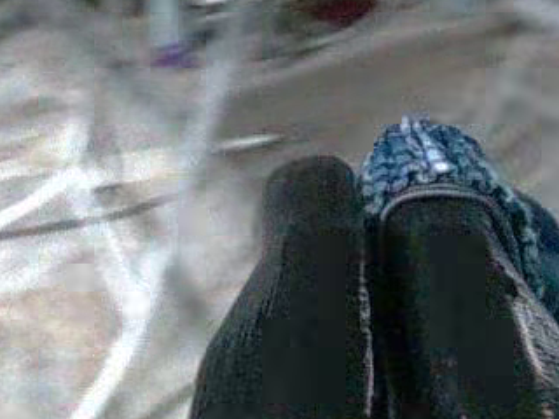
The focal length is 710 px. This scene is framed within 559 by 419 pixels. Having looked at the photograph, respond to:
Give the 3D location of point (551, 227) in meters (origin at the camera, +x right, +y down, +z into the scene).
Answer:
(0.040, 0.003, 0.104)

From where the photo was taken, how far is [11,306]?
108.2 centimetres

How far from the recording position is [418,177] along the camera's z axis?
8.9 cm

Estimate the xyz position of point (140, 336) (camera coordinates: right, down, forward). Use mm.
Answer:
(-164, 149, 867)

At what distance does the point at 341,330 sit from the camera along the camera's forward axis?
0.213 feet

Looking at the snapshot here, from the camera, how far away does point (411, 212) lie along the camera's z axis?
81 millimetres

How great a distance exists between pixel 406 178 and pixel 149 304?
31.31 inches

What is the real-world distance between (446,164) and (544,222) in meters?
0.022

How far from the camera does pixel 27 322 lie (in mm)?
1057

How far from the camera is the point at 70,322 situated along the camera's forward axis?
1049 mm

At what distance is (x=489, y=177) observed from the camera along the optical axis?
0.299ft

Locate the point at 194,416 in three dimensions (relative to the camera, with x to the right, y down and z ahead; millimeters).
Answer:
(-8, 19, 67)

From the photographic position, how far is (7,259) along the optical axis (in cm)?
115.7

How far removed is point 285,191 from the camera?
0.087 meters
